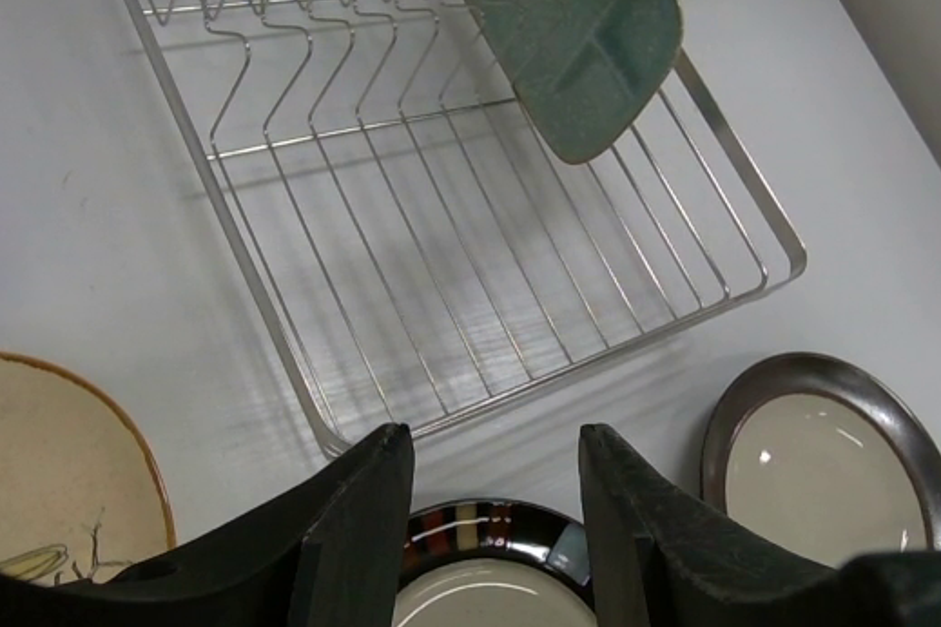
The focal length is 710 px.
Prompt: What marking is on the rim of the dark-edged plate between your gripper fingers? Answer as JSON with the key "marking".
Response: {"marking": "coloured blocks or stripes"}

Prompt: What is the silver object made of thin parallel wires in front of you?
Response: A metal dish rack

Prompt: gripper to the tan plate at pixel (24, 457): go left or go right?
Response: left

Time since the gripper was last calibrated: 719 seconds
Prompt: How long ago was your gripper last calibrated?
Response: 719 seconds ago

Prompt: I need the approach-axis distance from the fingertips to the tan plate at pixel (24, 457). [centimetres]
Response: 9.2

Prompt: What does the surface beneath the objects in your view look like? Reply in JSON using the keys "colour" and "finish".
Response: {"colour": "white or light grey", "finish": "smooth"}

